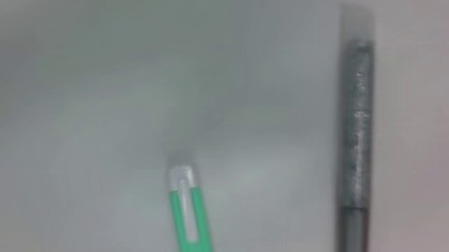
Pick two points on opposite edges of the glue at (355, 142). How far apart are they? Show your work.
Actual span ≈ 1.5 cm
Edge pixels: (339, 142), (372, 143)
Span in the image = √((372 − 339)² + (143 − 142)²) = 33 px
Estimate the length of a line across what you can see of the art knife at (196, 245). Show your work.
Actual span ≈ 1.6 cm
Edge pixels: (179, 249), (212, 242)
Span in the image = √((212 − 179)² + (249 − 242)²) = 34 px
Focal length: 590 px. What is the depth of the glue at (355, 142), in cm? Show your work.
Depth = focal length × actual span ÷ span in the image = 590 × 1.5 ÷ 33 = 26.8 cm
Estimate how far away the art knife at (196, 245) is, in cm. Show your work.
Depth = focal length × actual span ÷ span in the image = 590 × 1.6 ÷ 34 = 27.8 cm
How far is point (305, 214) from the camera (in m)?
0.286
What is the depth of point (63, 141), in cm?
30.9
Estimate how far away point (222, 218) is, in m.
0.290
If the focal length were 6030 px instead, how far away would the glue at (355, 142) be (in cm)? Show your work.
Depth = focal length × actual span ÷ span in the image = 6030 × 1.5 ÷ 33 = 274.1 cm
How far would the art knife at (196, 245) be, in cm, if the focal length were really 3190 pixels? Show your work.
Depth = focal length × actual span ÷ span in the image = 3190 × 1.6 ÷ 34 = 150.1 cm
